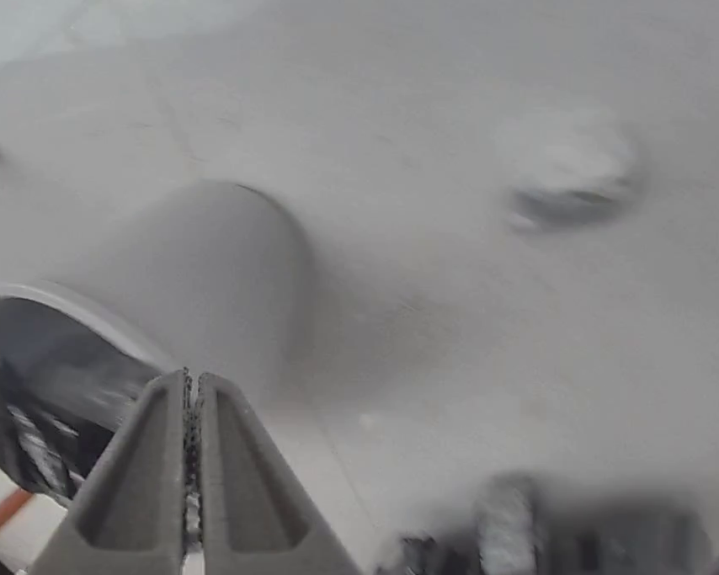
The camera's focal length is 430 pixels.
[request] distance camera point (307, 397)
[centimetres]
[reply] It's roughly 52.5 cm from the lens.
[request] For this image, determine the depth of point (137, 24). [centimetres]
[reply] Close to 30.6 cm.
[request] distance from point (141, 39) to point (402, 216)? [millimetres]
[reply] Approximately 283 mm.
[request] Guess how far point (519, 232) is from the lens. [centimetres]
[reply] About 38.2 cm from the camera.
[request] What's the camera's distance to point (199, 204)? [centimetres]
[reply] Around 33.5 cm.
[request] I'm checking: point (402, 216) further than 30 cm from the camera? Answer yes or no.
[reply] Yes.
